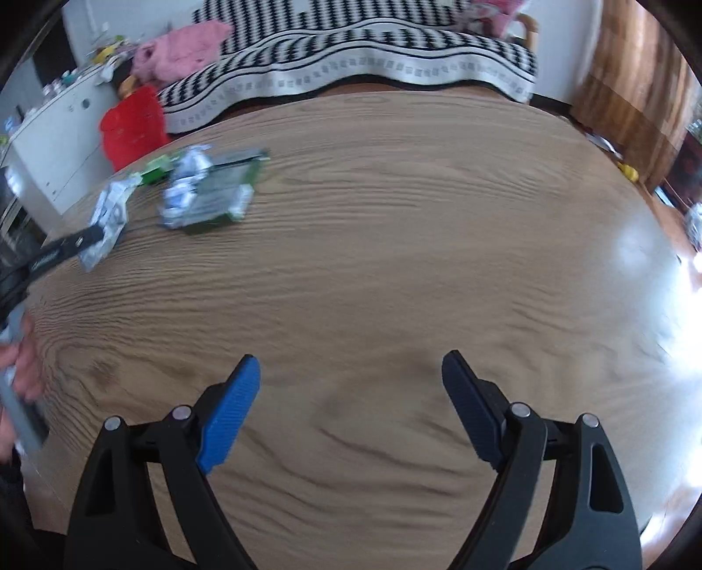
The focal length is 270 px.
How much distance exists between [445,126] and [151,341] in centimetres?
32.4

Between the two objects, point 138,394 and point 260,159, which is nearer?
point 138,394

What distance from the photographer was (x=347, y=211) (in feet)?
0.58

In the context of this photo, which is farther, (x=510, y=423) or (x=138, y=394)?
(x=138, y=394)

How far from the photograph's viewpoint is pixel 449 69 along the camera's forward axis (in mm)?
616

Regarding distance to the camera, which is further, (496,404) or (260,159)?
(260,159)

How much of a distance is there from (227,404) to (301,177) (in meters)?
0.18

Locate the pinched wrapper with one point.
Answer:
(109, 215)

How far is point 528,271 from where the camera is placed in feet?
0.46

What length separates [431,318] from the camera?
0.13m

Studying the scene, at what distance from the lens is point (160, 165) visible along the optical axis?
0.24m

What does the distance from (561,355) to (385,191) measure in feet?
0.52

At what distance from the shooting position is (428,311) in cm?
13.5

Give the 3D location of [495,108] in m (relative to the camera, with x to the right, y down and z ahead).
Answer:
(0.191, -0.240, 0.263)

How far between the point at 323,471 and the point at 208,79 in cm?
109.2

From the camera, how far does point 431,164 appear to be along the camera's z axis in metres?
0.20

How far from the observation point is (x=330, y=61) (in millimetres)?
621

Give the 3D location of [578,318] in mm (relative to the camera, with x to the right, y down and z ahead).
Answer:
(136, 19, 119)
